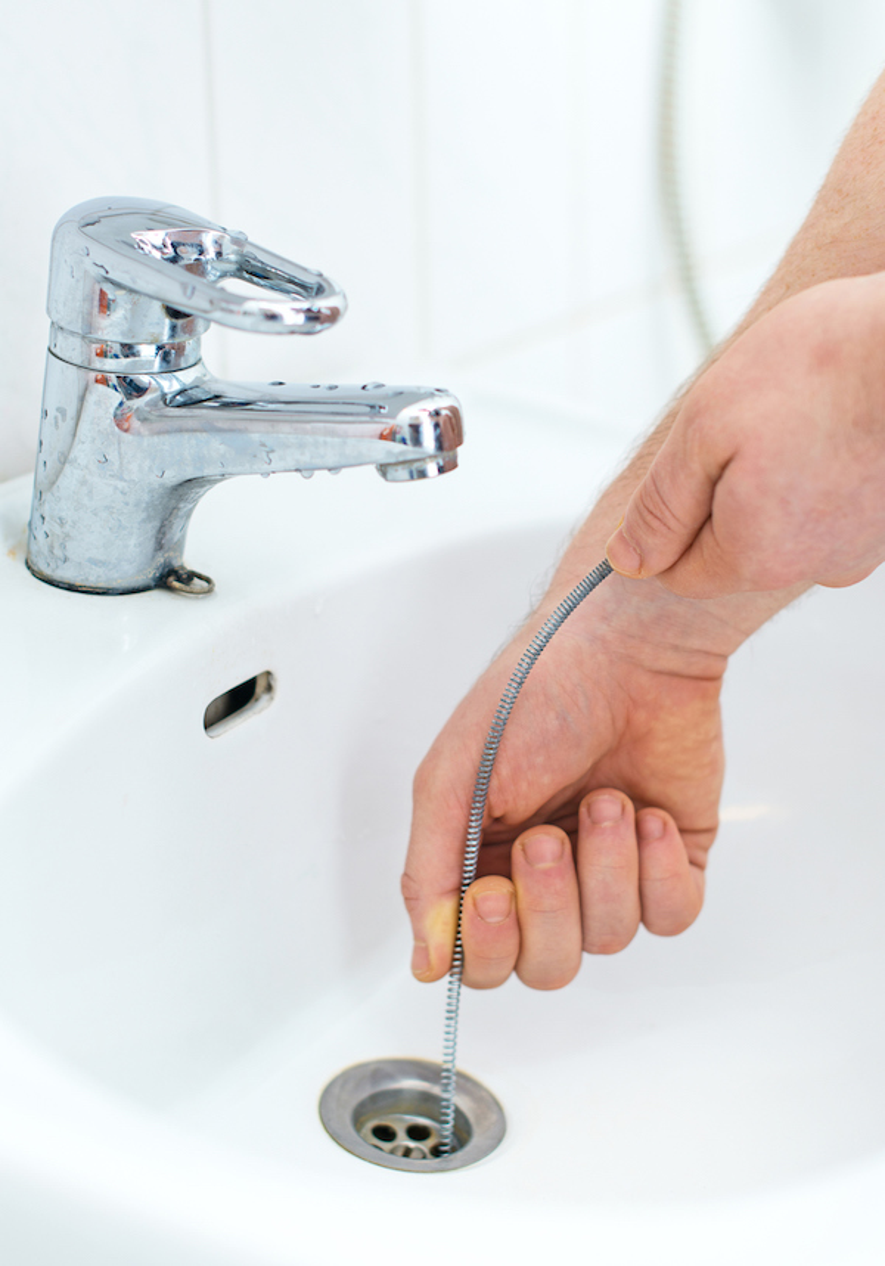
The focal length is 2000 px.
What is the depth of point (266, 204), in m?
0.864
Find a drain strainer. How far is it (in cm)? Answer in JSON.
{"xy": [409, 1116], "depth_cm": 74.4}
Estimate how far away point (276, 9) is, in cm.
83.9
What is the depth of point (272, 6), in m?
0.837
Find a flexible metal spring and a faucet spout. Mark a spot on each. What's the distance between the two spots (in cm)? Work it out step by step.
Flexible metal spring: at (478, 834), depth ≈ 72.6 cm
Faucet spout: at (176, 406), depth ≈ 66.7 cm
Offset across the image ≈ 18.0 cm
Depth offset = 72.6 − 66.7 = 5.9 cm
Distance = √(offset across the image² + depth offset²) = √(18.0² + 5.9²) = 18.9 cm
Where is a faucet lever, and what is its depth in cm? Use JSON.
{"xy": [173, 275], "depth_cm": 61.4}
